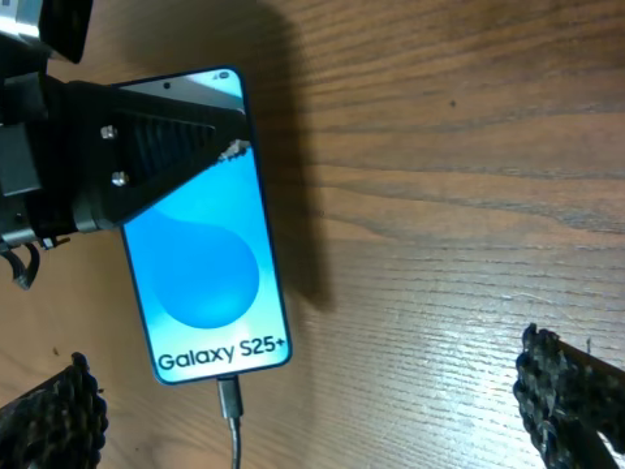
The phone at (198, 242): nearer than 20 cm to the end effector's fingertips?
yes

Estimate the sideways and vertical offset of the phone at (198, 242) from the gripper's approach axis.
4.9 cm to the left, 2.2 cm down

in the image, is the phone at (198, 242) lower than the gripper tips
no

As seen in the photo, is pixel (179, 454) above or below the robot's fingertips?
below

